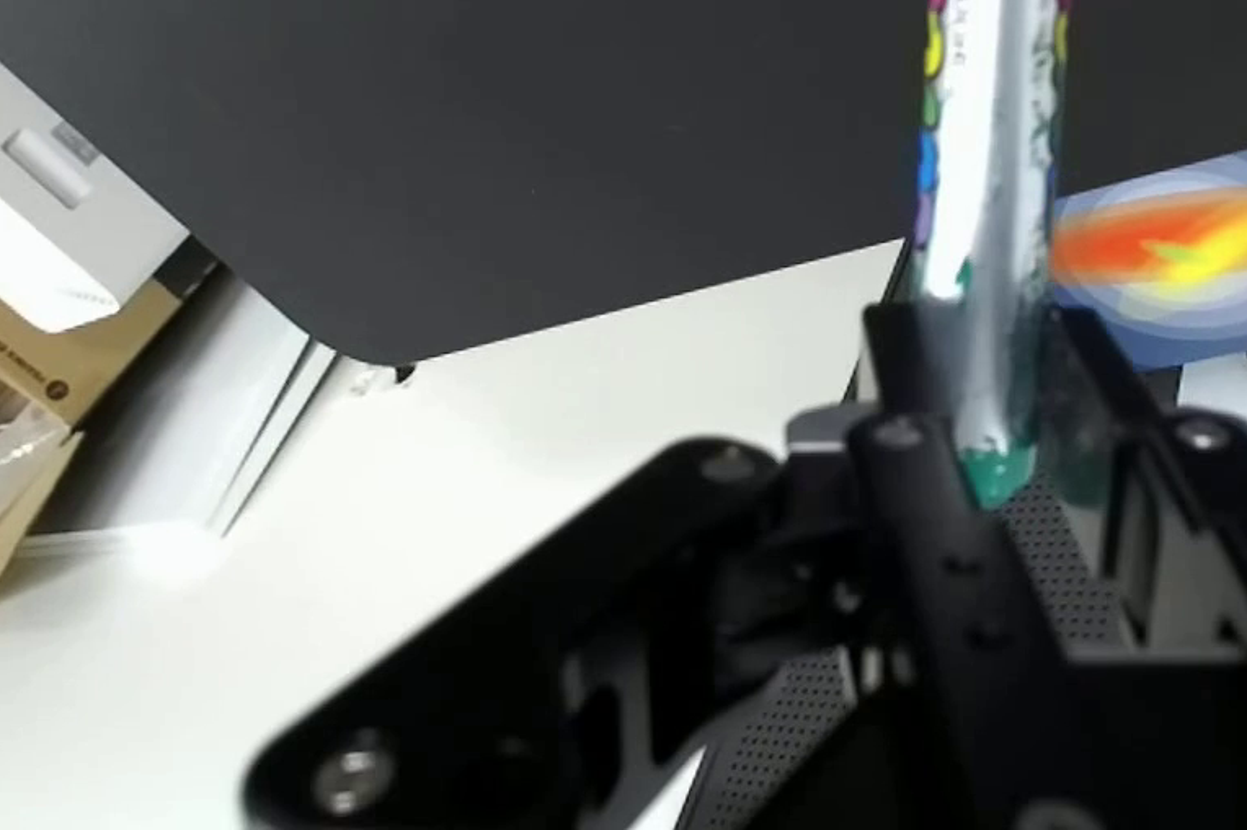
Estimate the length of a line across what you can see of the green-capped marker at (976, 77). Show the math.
Actual span ~ 1.8 cm
Edges: (927, 74), (1060, 83)
Span in the image = sqrt((1060 - 927)**2 + (83 - 74)**2) = 133 px
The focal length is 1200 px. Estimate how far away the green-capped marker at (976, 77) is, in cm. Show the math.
Depth = focal length * actual span / span in the image = 1200 * 1.8 / 133 = 16.2 cm
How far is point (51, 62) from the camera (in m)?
0.601
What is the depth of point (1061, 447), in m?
0.158
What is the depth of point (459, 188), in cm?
55.3
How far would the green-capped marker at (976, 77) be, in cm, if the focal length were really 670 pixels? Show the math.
Depth = focal length * actual span / span in the image = 670 * 1.8 / 133 = 9.1 cm
